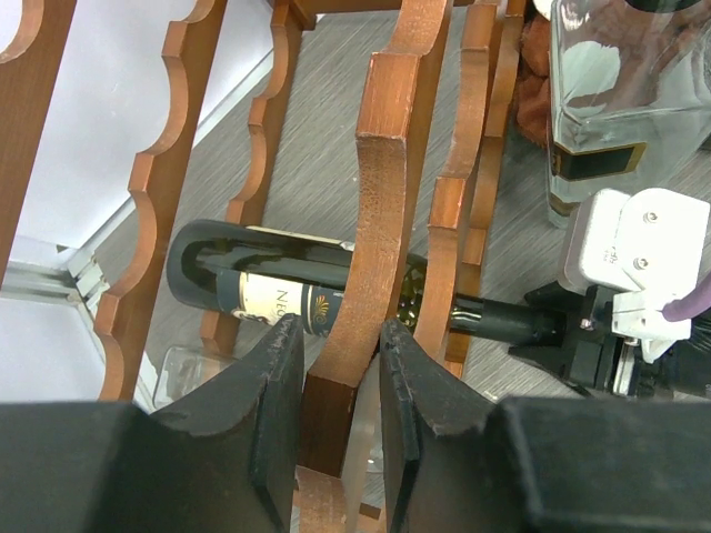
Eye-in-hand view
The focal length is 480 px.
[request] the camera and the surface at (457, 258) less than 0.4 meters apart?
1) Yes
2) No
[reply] 1
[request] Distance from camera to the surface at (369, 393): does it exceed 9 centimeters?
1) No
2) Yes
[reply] 2
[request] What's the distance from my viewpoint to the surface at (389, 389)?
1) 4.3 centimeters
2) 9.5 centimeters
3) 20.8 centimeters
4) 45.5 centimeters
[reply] 2
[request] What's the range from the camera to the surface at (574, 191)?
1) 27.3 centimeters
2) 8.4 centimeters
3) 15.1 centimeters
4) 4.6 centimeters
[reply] 1
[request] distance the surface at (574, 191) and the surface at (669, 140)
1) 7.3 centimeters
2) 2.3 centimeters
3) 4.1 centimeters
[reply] 1
